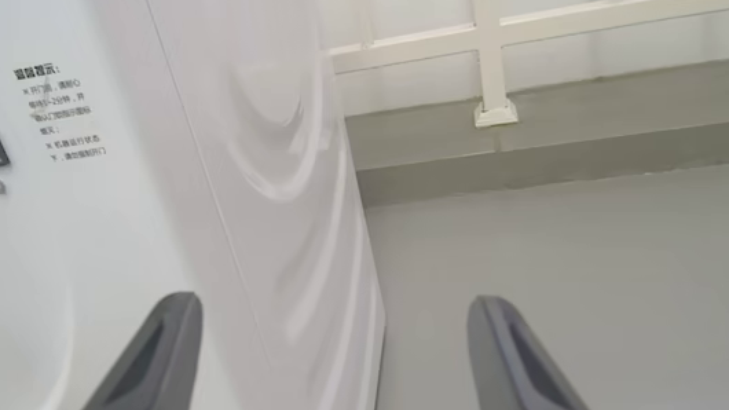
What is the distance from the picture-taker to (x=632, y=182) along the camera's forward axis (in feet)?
3.679

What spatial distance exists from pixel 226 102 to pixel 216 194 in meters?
0.065

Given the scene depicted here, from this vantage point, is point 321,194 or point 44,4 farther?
point 321,194

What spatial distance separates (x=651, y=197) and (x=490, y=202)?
0.797 ft

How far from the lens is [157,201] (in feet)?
1.049

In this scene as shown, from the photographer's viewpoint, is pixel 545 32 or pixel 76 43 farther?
pixel 545 32

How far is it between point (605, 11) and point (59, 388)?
3.484ft

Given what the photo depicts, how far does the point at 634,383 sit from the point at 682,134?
0.523m

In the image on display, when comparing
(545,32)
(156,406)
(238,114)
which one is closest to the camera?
(156,406)

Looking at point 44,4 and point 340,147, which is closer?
point 44,4

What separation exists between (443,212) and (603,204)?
0.249 m

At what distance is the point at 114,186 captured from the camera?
31.7 centimetres

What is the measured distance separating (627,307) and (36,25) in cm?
75.7

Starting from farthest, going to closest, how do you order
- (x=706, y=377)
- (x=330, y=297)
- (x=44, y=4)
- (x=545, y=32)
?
(x=545, y=32) > (x=706, y=377) > (x=330, y=297) > (x=44, y=4)

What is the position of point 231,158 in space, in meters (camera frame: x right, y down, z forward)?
(-0.082, -0.028, 0.411)

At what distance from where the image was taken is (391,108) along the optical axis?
1.376m

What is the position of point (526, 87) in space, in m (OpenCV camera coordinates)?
(0.314, -0.229, 1.378)

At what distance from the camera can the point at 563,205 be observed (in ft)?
3.607

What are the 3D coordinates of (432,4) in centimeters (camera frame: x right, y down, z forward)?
(11.6, -35.1, 123.3)

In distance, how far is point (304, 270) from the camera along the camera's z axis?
0.536 metres

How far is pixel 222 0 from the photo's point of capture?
0.430 m

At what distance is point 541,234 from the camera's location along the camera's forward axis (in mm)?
1030

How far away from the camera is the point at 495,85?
1.232m
